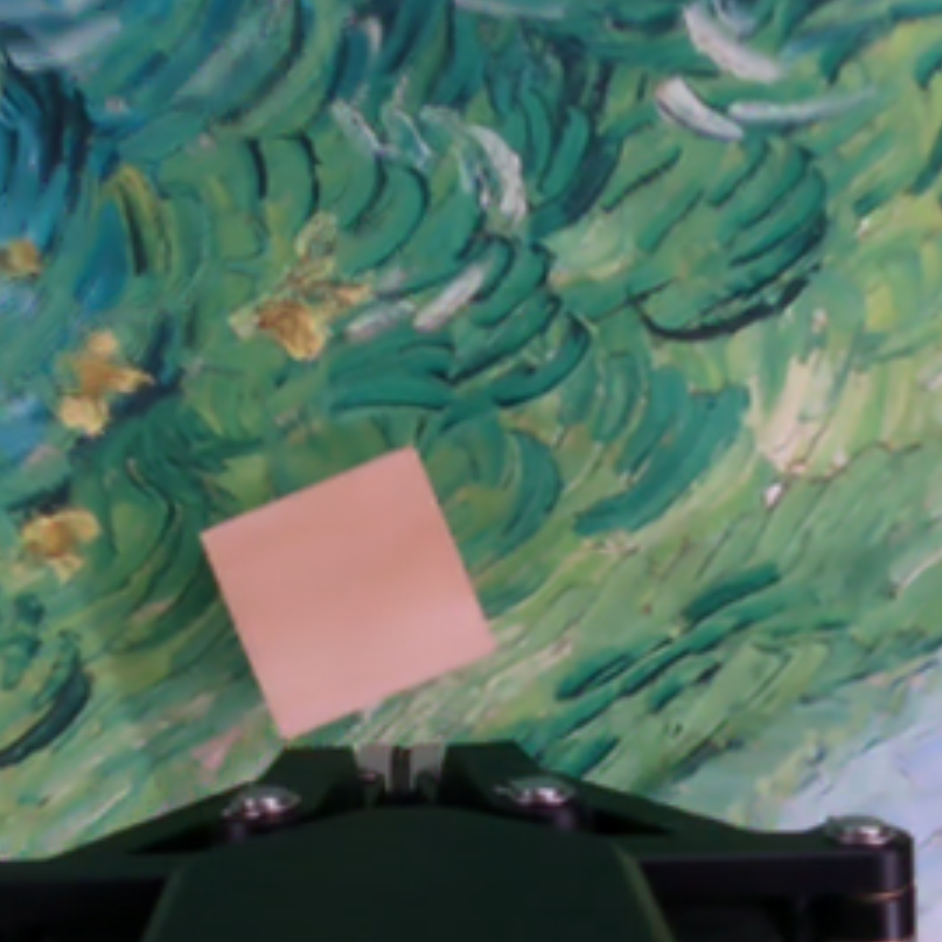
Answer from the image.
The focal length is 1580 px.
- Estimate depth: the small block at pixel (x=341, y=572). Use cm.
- Depth: 41.2cm.
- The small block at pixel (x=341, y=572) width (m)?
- The small block at pixel (x=341, y=572): about 0.060m.
